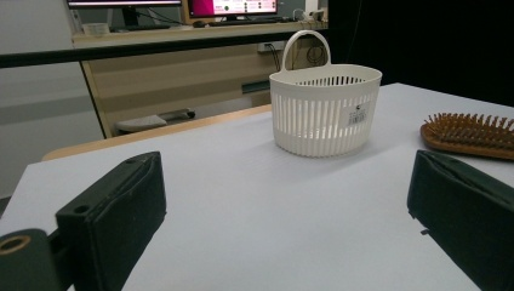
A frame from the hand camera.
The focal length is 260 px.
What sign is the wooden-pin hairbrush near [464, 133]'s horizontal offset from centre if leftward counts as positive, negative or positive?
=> Negative
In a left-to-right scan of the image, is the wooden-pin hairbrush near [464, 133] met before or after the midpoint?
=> After
